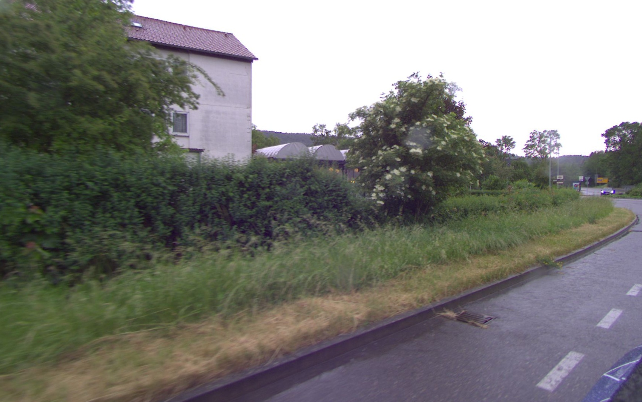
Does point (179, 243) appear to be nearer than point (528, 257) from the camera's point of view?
Yes

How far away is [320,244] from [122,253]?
3.32 meters

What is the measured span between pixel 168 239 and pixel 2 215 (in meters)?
2.34

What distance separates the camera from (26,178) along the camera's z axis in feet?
16.5

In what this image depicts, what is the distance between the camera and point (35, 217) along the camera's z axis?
489 cm

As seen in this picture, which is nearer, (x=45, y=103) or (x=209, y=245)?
(x=45, y=103)

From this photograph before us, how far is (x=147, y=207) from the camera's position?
597cm

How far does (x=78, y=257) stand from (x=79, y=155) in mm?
1464

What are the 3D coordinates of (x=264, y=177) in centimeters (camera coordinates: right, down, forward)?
(-110, -45, 729)

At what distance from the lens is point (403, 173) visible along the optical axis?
921 centimetres

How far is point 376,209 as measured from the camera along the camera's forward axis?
32.0 feet

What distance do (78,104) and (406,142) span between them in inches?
278

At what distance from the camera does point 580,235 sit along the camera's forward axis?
11.0m

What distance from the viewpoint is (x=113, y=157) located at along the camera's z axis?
18.2 feet

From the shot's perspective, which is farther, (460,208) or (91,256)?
(460,208)

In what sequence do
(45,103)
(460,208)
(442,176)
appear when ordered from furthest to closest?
(460,208)
(442,176)
(45,103)

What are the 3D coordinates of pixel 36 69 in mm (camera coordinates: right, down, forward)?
(-3997, -1783, 5153)

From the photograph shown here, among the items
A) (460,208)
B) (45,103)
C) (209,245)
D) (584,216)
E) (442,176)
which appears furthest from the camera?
(584,216)

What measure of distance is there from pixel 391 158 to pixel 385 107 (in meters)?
1.23

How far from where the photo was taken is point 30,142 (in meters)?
5.65

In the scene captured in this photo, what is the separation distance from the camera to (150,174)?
5.97 meters

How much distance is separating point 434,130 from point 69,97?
906cm

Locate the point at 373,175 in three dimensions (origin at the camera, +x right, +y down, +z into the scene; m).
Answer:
(1.44, -0.68, 10.33)
